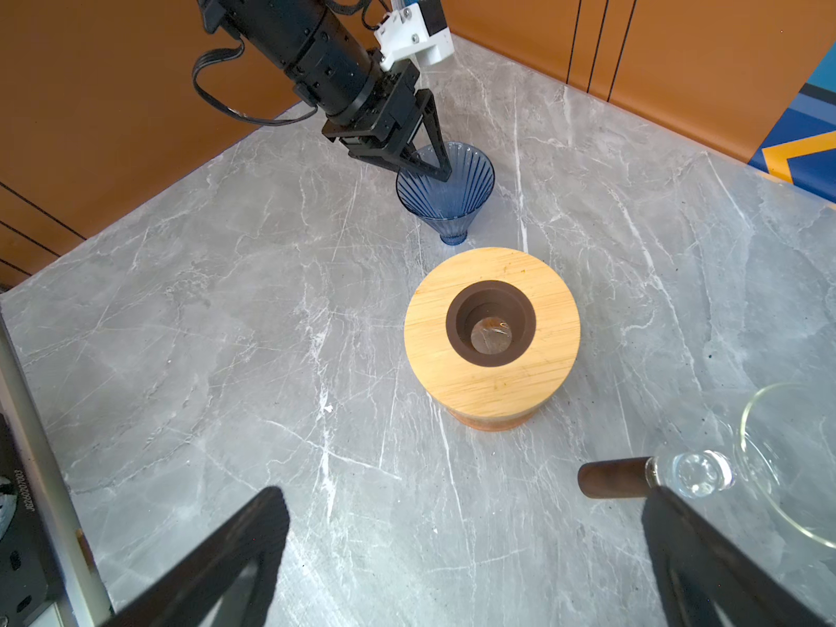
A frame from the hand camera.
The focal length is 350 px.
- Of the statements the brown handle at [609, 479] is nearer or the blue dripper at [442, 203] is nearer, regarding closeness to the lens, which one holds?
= the brown handle is nearer
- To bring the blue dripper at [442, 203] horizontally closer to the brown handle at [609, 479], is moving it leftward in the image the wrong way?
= yes
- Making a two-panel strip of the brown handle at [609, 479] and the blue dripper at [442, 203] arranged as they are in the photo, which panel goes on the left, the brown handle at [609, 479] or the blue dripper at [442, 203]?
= the blue dripper
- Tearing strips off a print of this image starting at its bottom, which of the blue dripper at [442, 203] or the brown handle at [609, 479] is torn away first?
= the brown handle
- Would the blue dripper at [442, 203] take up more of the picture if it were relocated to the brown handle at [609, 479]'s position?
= yes
